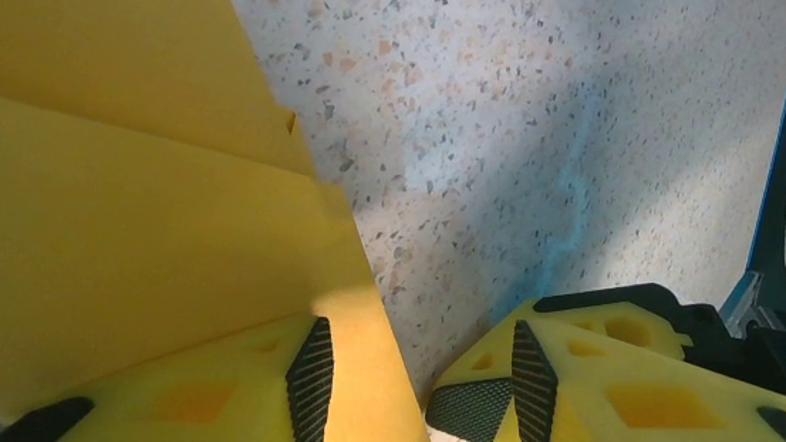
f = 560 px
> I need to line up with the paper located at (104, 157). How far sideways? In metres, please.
left: 0.040 metres
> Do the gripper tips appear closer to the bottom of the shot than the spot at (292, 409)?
no
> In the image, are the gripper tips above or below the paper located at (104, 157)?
below
